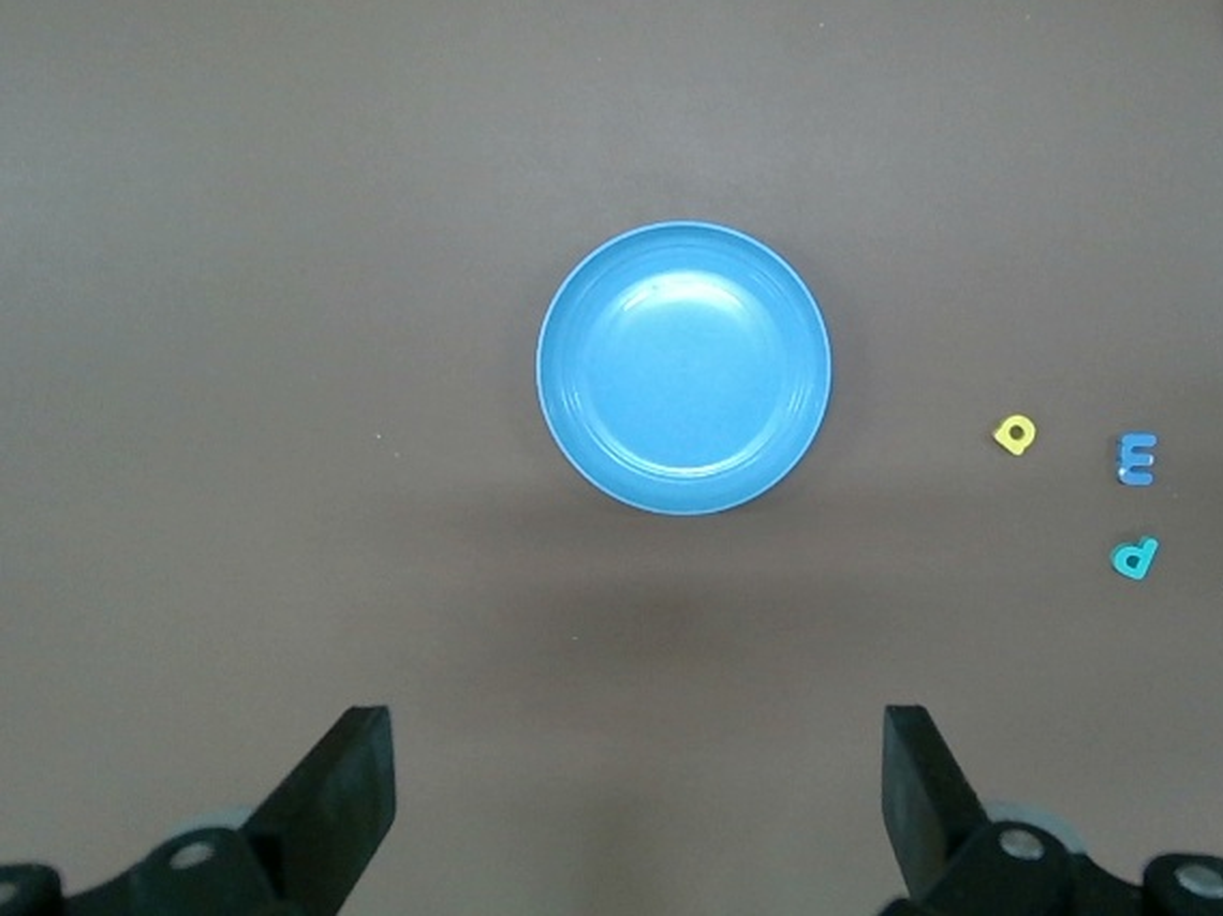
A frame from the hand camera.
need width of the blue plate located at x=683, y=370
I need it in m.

0.197 meters, roughly.

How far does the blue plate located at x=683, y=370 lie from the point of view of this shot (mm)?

About 576 millimeters.

